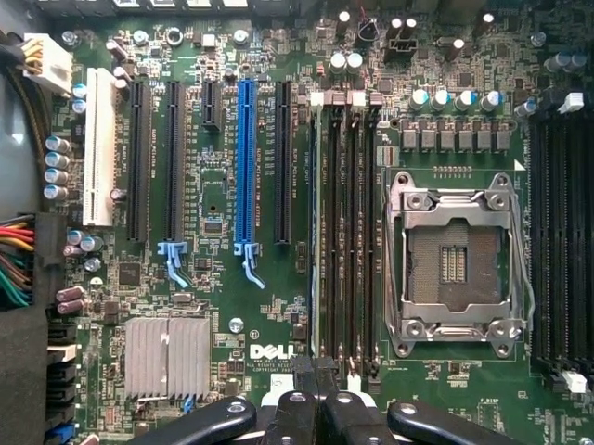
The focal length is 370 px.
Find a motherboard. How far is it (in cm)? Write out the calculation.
Location: (314, 185)
Edge pixels: (68, 222), (533, 222)
Size in the image = 533 - 68 = 465 px
True size ~ 26.3 cm
Distance from the camera = focal length * true size / size in the image = 370 * 26.3 / 465 = 20.9 cm
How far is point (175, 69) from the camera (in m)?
0.211
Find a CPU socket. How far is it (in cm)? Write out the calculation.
Location: (452, 285)
Edge pixels: (454, 189), (454, 341)
Size in the image = 341 - 189 = 152 px
True size ~ 8.4 cm
Distance from the camera = focal length * true size / size in the image = 370 * 8.4 / 152 = 20.4 cm
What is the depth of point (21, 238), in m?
0.179
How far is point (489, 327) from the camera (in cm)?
19.9
